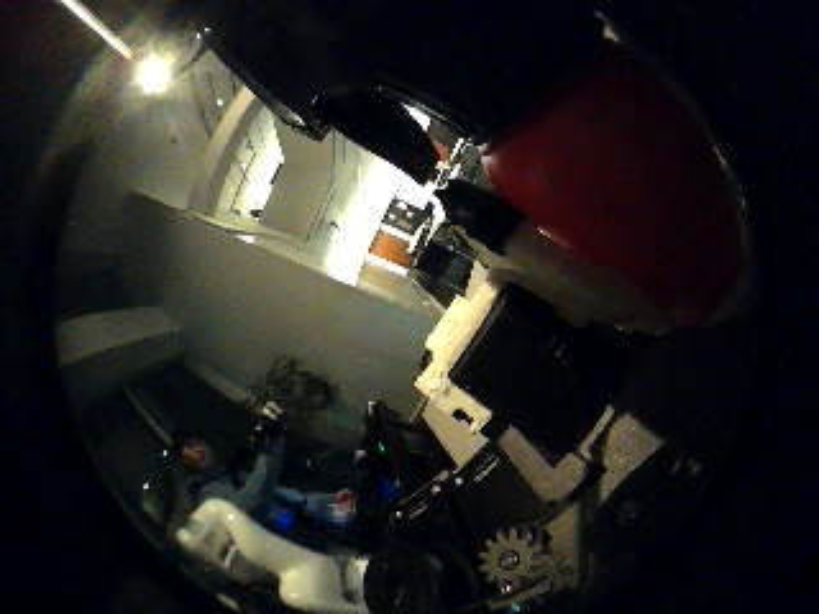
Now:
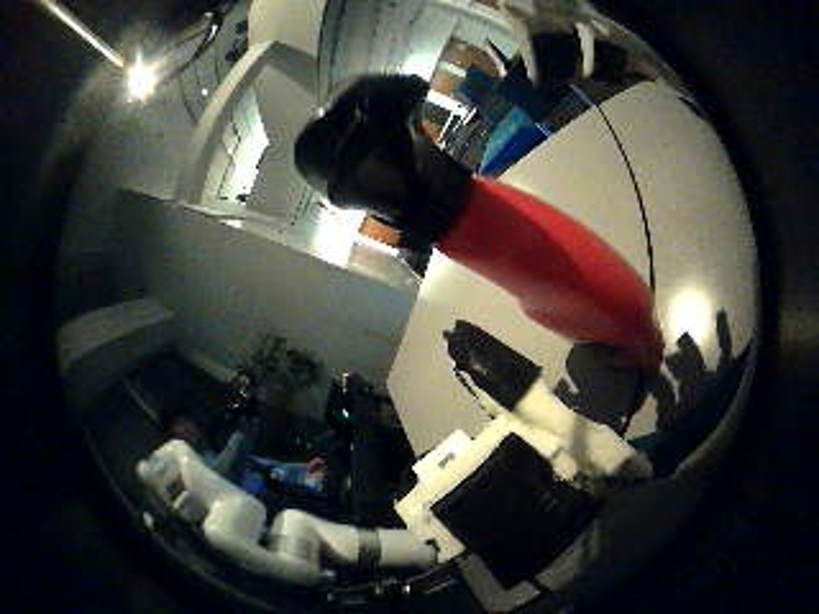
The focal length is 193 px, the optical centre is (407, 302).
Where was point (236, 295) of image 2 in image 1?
[250, 313]
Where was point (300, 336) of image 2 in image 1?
[315, 357]
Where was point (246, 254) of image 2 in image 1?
[262, 272]
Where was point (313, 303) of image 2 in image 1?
[331, 324]
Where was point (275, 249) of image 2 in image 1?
[292, 269]
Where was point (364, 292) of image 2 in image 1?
[383, 315]
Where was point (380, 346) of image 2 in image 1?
[397, 369]
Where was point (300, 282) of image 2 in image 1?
[318, 303]
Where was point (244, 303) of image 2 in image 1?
[258, 322]
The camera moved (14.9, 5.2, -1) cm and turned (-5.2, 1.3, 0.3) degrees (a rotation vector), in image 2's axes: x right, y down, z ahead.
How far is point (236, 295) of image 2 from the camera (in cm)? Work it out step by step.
Same point in image 1: (250, 313)
Lens distortion: too large to triangulate
Depth ≈ 157.5 cm
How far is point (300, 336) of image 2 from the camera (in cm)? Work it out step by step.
Same point in image 1: (315, 357)
Lens distortion: too large to triangulate
Depth ≈ 183.2 cm
